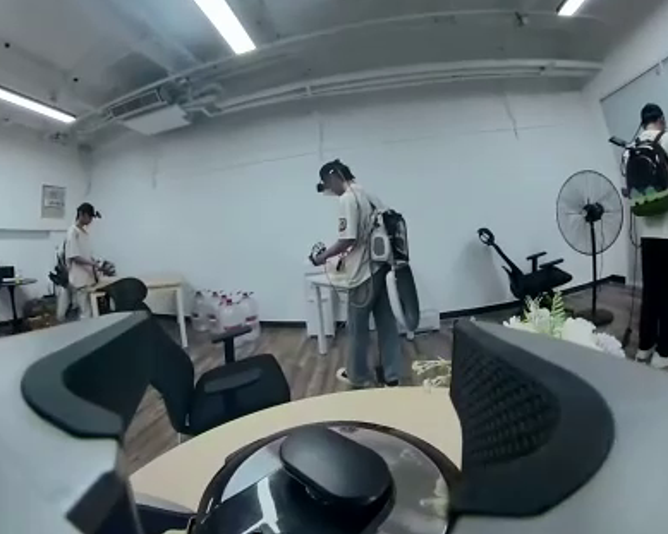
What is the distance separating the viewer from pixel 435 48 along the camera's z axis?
248.1 cm

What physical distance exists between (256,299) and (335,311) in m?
1.020

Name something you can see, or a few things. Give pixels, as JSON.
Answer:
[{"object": "lid", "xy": [320, 514]}]

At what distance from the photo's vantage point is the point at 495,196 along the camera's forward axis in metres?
2.800

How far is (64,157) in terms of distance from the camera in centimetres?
289.5

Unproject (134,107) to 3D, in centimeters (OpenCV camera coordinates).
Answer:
(-249.8, -189.0, 224.4)

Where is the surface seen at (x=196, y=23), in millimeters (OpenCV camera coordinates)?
(-1465, -2594, 1755)

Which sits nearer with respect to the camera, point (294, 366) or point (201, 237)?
point (294, 366)

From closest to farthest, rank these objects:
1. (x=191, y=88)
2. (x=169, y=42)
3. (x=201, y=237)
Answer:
1. (x=169, y=42)
2. (x=191, y=88)
3. (x=201, y=237)

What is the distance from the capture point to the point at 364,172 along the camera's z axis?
291.4 cm

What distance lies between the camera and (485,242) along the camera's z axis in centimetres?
265.1

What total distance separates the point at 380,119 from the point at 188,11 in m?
2.557

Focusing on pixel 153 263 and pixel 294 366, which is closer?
pixel 294 366

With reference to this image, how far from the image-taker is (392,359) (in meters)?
1.918

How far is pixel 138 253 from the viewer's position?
11.441 ft

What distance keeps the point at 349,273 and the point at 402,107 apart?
2.283 metres

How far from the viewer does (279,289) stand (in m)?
3.236

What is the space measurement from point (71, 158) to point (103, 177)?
0.794 metres
